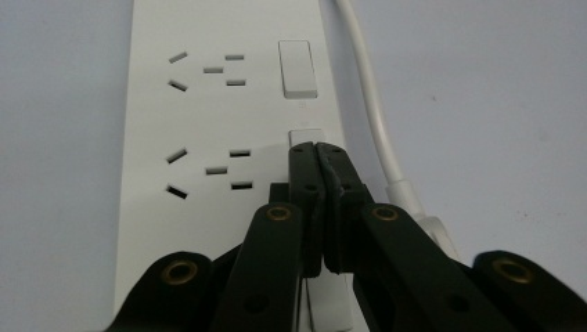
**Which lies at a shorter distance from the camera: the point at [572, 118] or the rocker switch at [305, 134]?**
the rocker switch at [305, 134]

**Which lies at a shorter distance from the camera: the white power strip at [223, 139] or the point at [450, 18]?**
the white power strip at [223, 139]

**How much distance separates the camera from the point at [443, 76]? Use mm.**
172 millimetres

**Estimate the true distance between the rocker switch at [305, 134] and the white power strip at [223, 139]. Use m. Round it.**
0.03 metres

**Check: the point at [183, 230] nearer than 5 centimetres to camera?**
no

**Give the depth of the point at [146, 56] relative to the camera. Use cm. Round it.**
13 centimetres

